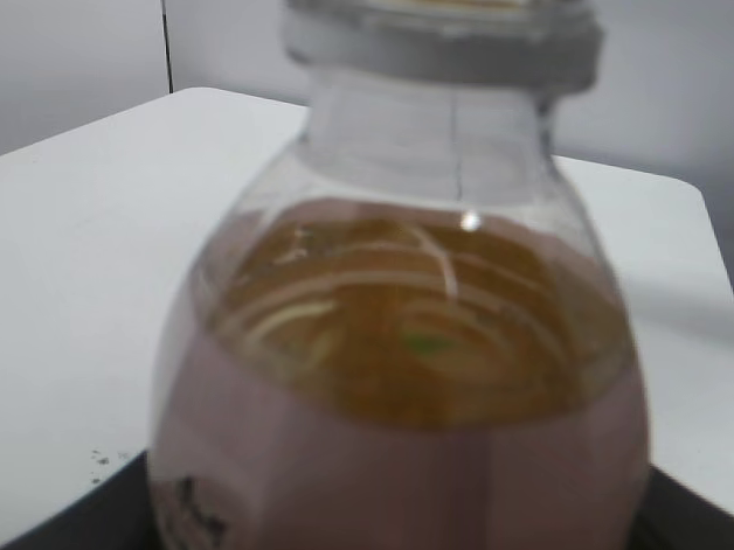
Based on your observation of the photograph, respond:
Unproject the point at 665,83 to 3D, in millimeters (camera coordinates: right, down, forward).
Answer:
(281, -180, 539)

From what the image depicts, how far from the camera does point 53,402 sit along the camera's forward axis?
276 mm

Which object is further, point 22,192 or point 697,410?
point 22,192

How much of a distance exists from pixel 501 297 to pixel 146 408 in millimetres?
220

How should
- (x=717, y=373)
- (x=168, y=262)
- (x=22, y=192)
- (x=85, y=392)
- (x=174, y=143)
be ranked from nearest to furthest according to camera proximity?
(x=85, y=392), (x=717, y=373), (x=168, y=262), (x=22, y=192), (x=174, y=143)

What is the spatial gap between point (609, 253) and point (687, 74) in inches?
8.84

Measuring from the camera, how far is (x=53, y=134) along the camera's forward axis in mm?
639

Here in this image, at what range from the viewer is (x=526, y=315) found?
0.360 metres

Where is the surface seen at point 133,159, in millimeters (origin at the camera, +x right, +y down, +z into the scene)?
(-210, -104, 518)

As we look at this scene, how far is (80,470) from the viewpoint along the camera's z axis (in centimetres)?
24.6

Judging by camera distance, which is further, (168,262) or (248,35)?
(248,35)

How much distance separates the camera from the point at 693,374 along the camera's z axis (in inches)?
12.89

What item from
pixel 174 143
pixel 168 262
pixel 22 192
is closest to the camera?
pixel 168 262

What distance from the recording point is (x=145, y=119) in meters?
0.602

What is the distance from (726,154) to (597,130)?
0.387ft

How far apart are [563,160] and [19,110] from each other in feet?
1.858

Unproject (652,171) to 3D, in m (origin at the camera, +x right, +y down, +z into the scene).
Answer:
(0.289, -0.105, 0.581)

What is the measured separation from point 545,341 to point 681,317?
0.340 feet

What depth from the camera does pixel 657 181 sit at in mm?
563

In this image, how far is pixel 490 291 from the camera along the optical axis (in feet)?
1.229

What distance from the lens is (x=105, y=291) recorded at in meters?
0.351

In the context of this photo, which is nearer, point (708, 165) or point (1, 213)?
point (1, 213)
